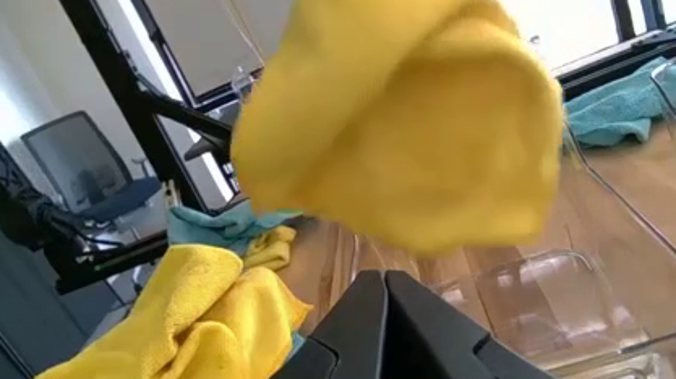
Please report the distance between the lens and the point at (54, 161). I need it in mm. Number only. 2753
Determine whether the point at (313, 225) or the point at (200, 344) is closer to the camera. point at (200, 344)
I'd like to know which is nearer the camera: the point at (652, 65) or the point at (626, 107). point at (626, 107)
How much distance separates the camera from the point at (248, 292) (mm)? Number only. 411
Is the separation between the point at (633, 287) and the camera under 200 mm? No.
